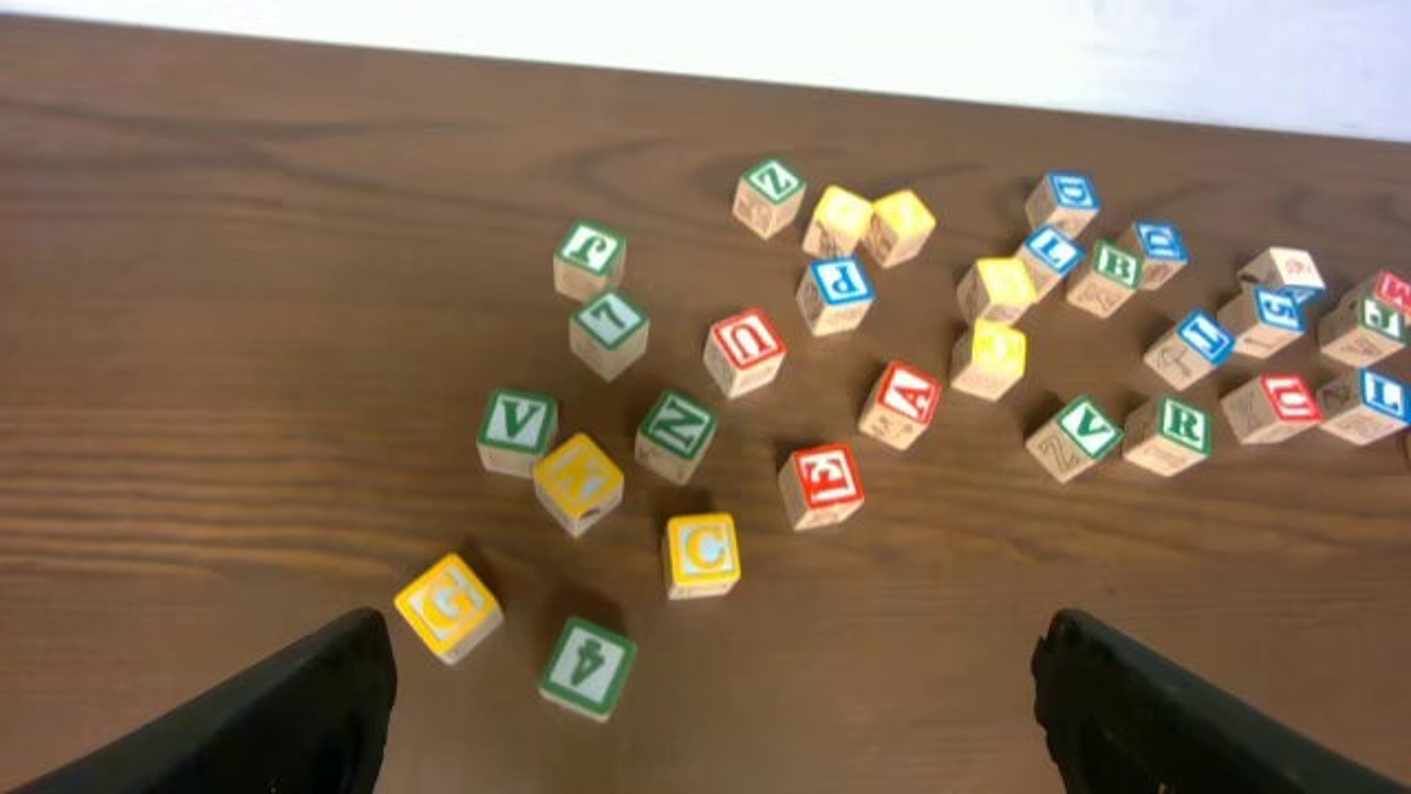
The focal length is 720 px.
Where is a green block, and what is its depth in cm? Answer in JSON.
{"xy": [589, 662], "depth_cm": 28.6}
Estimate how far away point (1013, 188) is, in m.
0.500
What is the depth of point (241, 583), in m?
0.307
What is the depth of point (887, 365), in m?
0.412
